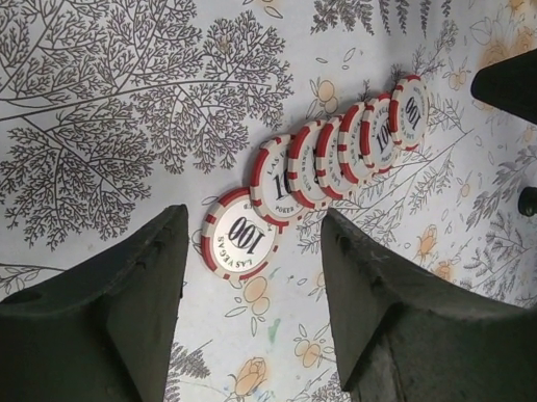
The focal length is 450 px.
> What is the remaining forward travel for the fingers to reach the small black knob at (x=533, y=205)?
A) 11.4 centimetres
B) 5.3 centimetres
A
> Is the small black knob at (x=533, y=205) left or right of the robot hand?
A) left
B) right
B
